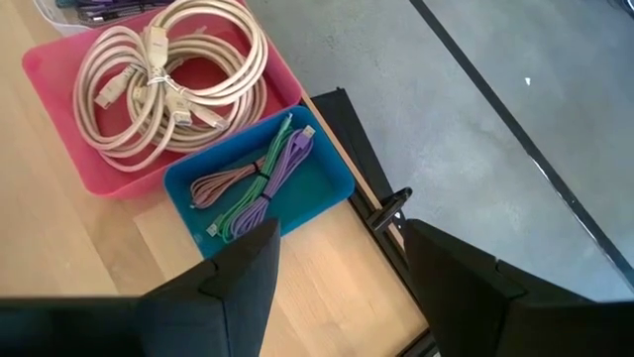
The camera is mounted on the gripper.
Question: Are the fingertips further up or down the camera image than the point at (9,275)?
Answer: up

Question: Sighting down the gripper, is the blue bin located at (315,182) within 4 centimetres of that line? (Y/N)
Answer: N

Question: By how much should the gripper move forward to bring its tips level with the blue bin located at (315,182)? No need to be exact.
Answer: about 0.31 metres

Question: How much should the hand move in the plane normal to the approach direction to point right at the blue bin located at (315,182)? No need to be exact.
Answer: left: 0.01 metres, down: 0.10 metres

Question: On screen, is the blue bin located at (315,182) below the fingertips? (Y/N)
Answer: N

